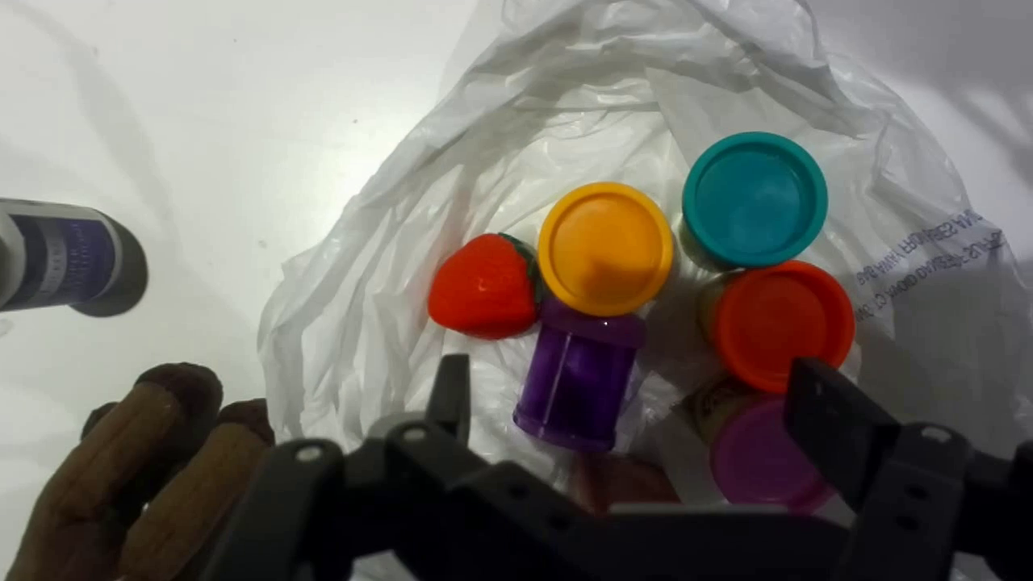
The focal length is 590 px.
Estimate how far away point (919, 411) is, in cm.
25.7
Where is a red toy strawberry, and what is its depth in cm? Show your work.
Location: (483, 286)
Edge pixels: (476, 336), (498, 234)
Apparent size = √((498 - 476)² + (336 - 234)²) = 104 px
True size ≈ 4.4 cm
Distance = focal length · true size / apparent size = 590 · 4.4 / 104 = 25.0 cm
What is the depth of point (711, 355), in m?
0.275
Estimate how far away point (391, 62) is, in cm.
27.3
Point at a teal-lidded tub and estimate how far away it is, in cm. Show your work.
Location: (754, 200)
Edge pixels: (681, 202), (827, 197)
Apparent size = √((827 - 681)² + (202 - 197)²) = 146 px
True size ≈ 5.3 cm
Distance = focal length · true size / apparent size = 590 · 5.3 / 146 = 21.4 cm
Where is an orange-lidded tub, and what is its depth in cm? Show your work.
Location: (605, 248)
Edge pixels: (537, 249), (674, 249)
Apparent size = 674 - 537 = 137 px
True size ≈ 5.1 cm
Distance = focal length · true size / apparent size = 590 · 5.1 / 137 = 22.0 cm
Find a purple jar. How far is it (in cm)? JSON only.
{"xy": [575, 387], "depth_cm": 24.4}
